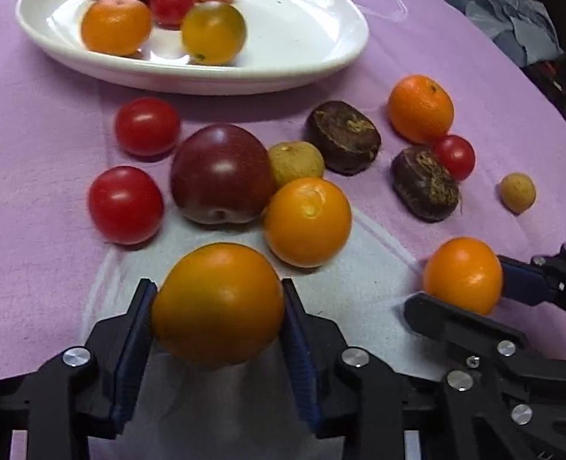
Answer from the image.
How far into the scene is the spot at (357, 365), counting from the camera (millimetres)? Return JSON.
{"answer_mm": 81}
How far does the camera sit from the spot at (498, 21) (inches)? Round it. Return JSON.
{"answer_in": 31}
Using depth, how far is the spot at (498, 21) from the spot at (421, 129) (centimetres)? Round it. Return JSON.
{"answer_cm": 98}
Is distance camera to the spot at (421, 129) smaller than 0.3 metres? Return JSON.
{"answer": true}
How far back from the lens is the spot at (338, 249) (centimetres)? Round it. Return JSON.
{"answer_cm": 14}
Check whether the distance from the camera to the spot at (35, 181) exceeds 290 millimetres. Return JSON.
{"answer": false}
